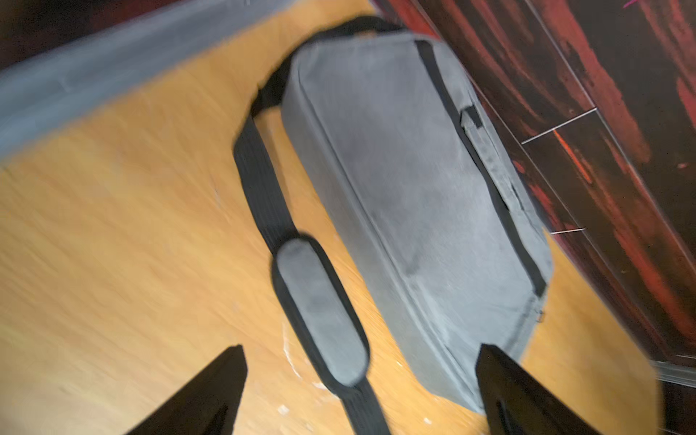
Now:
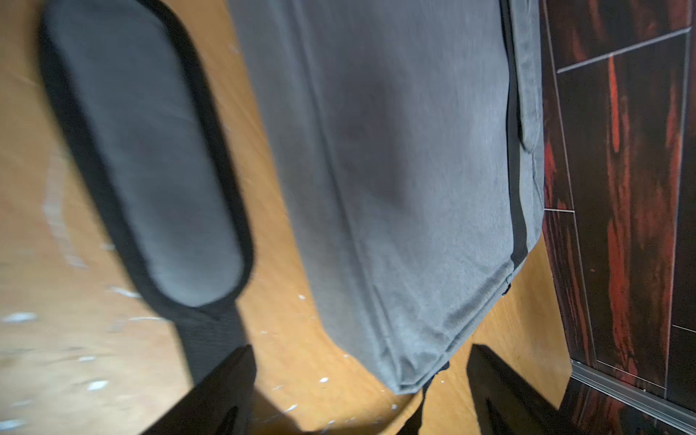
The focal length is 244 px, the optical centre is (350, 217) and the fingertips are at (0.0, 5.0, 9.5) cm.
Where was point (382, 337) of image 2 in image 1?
[460, 377]
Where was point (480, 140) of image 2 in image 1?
[480, 231]
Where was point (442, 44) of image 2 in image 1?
[440, 198]
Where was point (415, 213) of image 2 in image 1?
[455, 295]
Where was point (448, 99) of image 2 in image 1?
[453, 224]
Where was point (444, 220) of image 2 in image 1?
[474, 291]
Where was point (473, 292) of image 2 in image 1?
[512, 328]
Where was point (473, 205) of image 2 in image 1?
[489, 272]
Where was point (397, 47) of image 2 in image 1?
[416, 216]
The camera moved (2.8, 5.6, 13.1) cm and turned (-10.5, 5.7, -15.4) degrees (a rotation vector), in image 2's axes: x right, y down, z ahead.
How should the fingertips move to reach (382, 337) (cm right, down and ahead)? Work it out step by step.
Match in image 1: (460, 377)
Lens distortion: small
With the camera's turn undone = (460, 377) rotated by (10.5, -5.7, 15.4) degrees = (389, 333)
Parallax in x = 389 - 382 = 7 px, too small to triangulate
Depth ≈ 15.2 cm
Right of the camera ≈ 2.0 cm
Down from the camera ≈ 7.0 cm
From the fingertips = (right, down, depth) - fingertips = (2.0, 7.0, 15.2) - (0.0, 5.0, 9.5) = (2.0, 2.0, 5.7) cm
Would the fingertips close on that exact spot? no
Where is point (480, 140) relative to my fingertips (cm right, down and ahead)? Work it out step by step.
Match in image 1: (480, 231)
Lens distortion: small, but non-square pixels can throw off triangulation
Depth ≈ 18.9 cm
Right of the camera ≈ 10.1 cm
Down from the camera ≈ -5.6 cm
From the fingertips = (right, down, depth) - fingertips = (10.1, -5.6, 18.9) - (0.0, 5.0, 9.5) = (10.1, -10.6, 9.4) cm
Would the fingertips close on that exact spot? no
